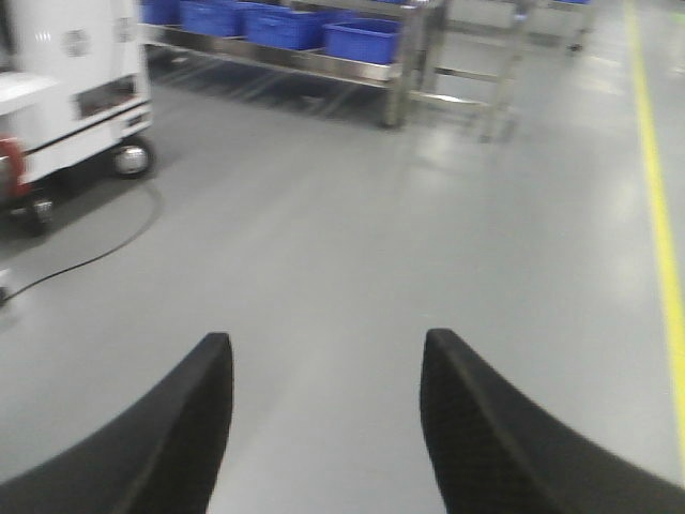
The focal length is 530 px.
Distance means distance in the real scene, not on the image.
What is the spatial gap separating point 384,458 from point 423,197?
1.311 meters

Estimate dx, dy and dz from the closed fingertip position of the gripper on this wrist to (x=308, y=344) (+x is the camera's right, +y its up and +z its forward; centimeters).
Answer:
(-6.0, -29.1, 140.5)

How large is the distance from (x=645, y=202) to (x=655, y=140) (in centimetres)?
86.3

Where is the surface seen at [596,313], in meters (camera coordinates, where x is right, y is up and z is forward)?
(0.861, -0.259, 1.717)

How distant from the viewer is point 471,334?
62.96 inches

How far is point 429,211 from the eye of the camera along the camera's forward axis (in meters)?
2.217

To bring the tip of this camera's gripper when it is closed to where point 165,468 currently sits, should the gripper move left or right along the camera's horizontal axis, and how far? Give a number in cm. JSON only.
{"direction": "left", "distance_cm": 2.2}

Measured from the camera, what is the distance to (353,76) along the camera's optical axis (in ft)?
9.127

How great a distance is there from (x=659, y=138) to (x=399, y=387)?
2551mm

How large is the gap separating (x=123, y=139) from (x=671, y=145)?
2880mm

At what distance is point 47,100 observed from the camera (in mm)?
1774

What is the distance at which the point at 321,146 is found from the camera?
107.59 inches

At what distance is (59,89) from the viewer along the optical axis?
1802mm

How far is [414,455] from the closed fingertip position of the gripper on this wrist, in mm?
1240

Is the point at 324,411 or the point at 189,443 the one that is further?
the point at 324,411

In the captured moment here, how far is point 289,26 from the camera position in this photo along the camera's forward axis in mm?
2827

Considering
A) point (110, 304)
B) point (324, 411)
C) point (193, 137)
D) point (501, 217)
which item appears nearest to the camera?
point (324, 411)

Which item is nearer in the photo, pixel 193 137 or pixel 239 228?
pixel 239 228

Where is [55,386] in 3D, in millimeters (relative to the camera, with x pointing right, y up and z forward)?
(-696, -389, 1353)

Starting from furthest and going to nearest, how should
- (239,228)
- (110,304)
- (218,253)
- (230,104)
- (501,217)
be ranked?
(230,104), (501,217), (239,228), (218,253), (110,304)

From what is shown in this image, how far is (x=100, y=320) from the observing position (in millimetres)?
1564

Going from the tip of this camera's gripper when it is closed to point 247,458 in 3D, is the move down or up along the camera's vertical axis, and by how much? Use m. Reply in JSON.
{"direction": "down", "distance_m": 0.485}

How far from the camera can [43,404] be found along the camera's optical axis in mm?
1303

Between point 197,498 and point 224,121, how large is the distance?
9.790 ft

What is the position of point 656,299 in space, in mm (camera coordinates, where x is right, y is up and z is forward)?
(1104, -224, 1797)

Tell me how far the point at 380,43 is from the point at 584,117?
1.485 m

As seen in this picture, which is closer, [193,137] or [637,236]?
[637,236]
